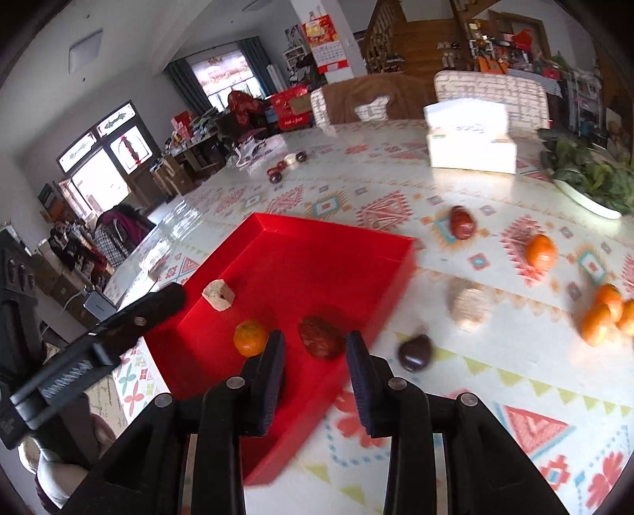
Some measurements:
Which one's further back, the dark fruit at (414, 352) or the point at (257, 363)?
the dark fruit at (414, 352)
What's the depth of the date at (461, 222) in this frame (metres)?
approximately 0.203 m
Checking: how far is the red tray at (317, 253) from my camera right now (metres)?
approximately 0.281 m
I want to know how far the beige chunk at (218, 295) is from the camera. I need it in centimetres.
approximately 26.2 cm
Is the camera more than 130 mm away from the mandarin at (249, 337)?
yes
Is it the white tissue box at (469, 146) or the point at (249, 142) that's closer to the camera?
the white tissue box at (469, 146)
